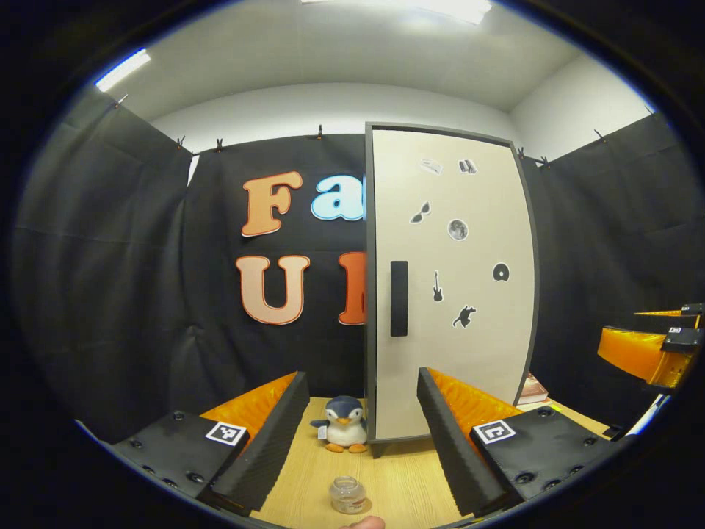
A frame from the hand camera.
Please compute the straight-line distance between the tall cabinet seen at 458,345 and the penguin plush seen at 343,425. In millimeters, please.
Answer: About 374 millimetres
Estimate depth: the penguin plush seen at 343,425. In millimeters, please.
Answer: About 467 millimetres
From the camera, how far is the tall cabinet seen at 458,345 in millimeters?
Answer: About 396 millimetres
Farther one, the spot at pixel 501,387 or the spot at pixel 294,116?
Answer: The spot at pixel 294,116
